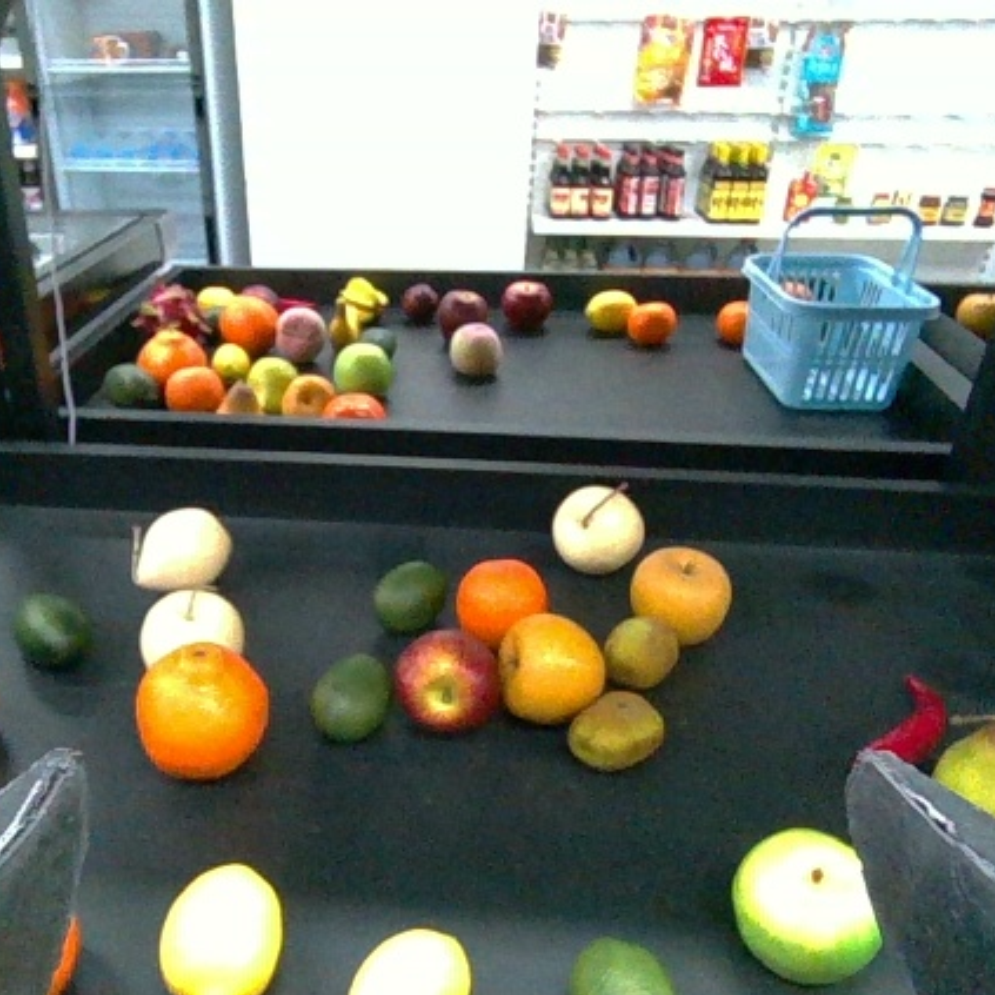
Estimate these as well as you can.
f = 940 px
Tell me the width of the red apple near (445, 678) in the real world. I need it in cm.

Roughly 7.7 centimeters.

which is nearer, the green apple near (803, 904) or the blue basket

The green apple.

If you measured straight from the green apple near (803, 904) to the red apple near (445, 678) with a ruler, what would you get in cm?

Roughly 28.3 centimeters.

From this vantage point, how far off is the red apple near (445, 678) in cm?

Roughly 70.5 centimeters.

